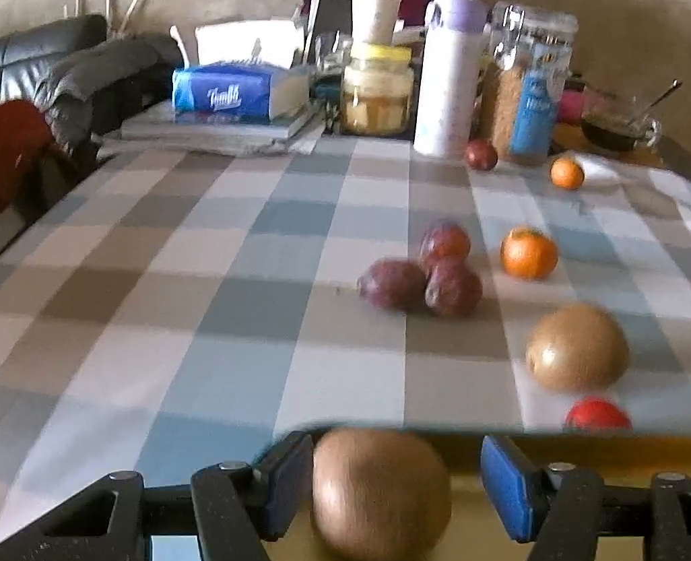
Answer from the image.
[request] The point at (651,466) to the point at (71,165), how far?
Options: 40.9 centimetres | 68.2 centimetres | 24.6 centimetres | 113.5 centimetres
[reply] 68.2 centimetres
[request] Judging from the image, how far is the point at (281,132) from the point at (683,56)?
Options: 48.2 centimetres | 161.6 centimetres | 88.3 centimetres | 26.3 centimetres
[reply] 161.6 centimetres
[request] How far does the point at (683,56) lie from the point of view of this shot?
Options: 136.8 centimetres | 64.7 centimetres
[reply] 136.8 centimetres
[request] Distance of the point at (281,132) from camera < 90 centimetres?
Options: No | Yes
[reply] Yes
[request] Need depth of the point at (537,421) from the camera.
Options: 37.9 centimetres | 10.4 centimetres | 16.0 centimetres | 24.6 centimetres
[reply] 24.6 centimetres
